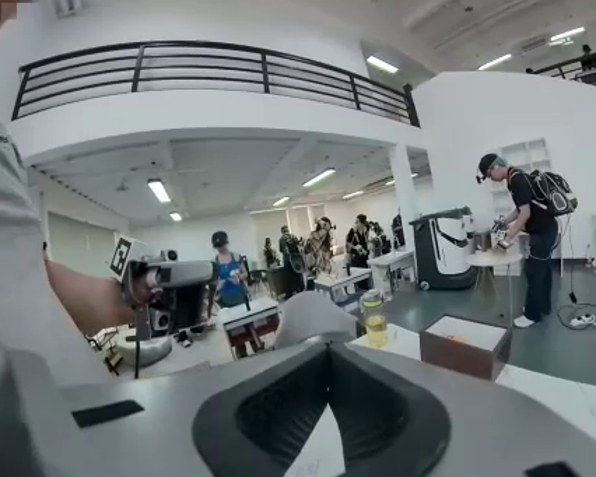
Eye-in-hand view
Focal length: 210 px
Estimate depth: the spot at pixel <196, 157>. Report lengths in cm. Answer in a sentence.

The camera sees the spot at pixel <196, 157> at a depth of 292.3 cm.

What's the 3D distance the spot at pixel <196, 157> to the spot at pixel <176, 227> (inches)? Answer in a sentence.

distance from the spot at pixel <196, 157> to the spot at pixel <176, 227> is roughly 150.8 in

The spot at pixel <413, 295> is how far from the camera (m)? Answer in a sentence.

Along the camera's viewing axis, the spot at pixel <413, 295> is 2.546 m out.

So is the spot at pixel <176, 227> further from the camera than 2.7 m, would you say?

yes

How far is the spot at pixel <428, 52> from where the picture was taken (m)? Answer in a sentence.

Looking through the camera, the spot at pixel <428, 52> is about 3.900 m away.

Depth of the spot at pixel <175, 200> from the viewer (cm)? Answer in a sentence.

Relative to the camera, the spot at pixel <175, 200> sits at a depth of 450.1 cm.

